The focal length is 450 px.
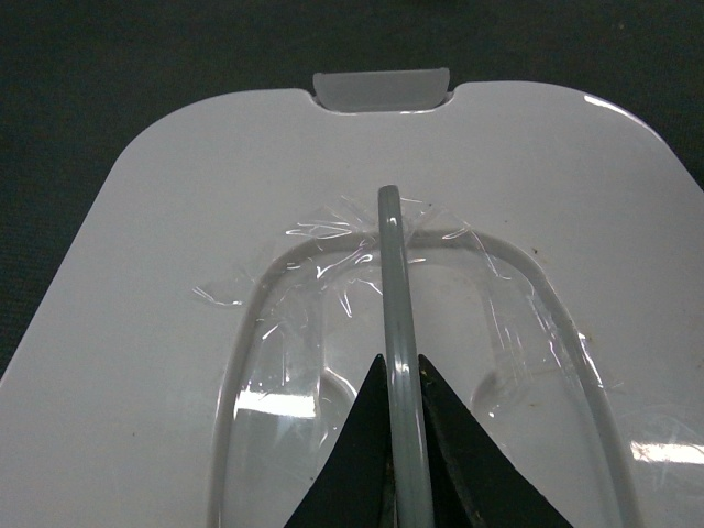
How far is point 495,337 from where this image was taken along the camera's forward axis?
13.0 cm

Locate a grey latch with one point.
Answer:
(382, 89)

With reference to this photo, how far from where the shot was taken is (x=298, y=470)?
112 mm

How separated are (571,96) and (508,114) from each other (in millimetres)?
54

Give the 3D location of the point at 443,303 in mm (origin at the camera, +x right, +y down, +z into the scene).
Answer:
(26, 9, 140)

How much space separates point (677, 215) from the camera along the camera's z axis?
0.160 meters

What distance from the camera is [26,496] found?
11.1cm

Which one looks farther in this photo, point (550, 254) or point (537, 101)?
point (537, 101)

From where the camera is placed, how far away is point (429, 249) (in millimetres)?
152

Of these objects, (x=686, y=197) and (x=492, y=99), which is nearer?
(x=686, y=197)

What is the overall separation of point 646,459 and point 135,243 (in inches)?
6.51

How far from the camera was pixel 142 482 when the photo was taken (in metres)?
0.110

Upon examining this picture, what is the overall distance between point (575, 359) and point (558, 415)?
0.016 meters

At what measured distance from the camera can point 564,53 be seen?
21.5 centimetres

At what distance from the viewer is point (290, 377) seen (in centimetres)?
12.5

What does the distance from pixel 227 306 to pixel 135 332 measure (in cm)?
2.8

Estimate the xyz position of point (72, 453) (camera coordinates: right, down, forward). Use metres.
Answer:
(-0.076, 0.047, 0.115)

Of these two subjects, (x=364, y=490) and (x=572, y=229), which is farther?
(x=572, y=229)
